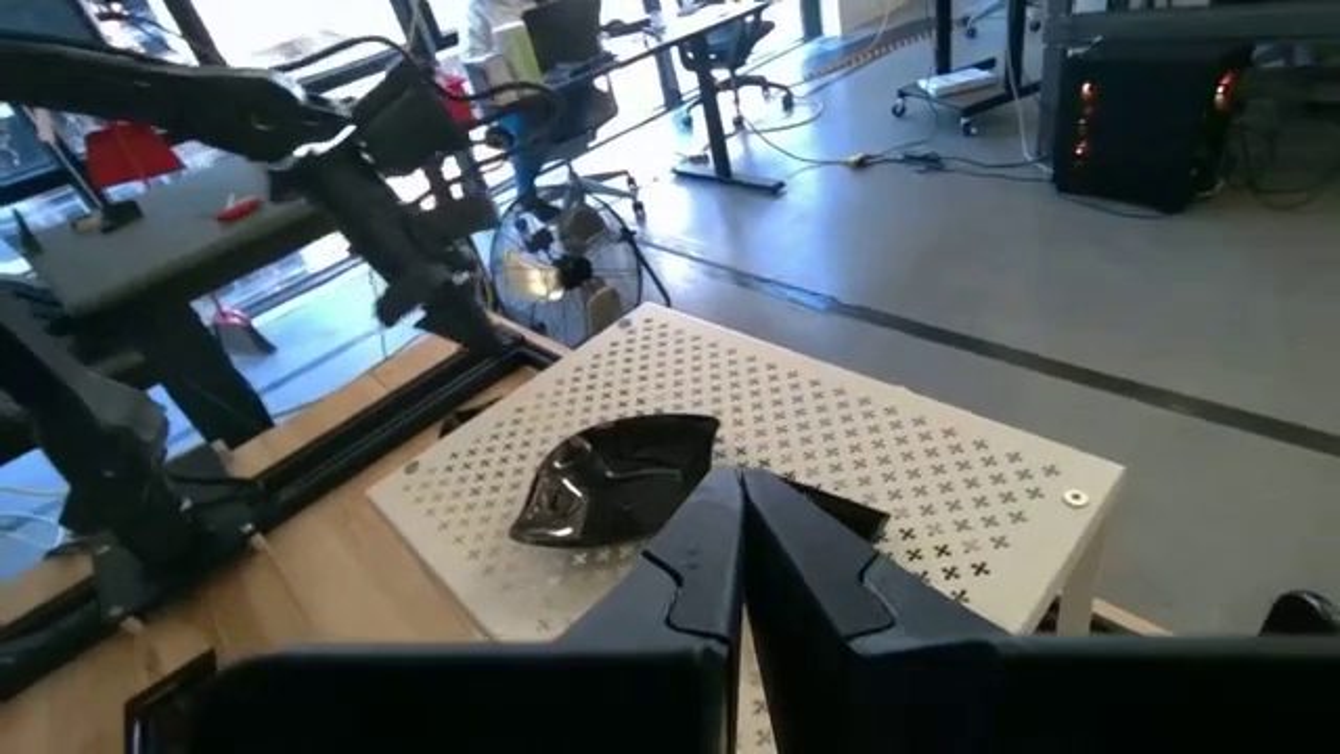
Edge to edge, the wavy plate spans 3.5 inches.
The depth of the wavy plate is 12.6 inches.
